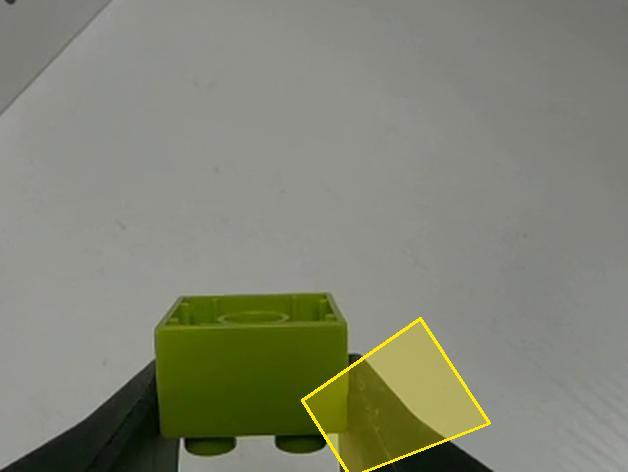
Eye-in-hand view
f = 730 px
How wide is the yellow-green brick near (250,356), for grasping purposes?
1.3 inches
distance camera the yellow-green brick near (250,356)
4.7 inches
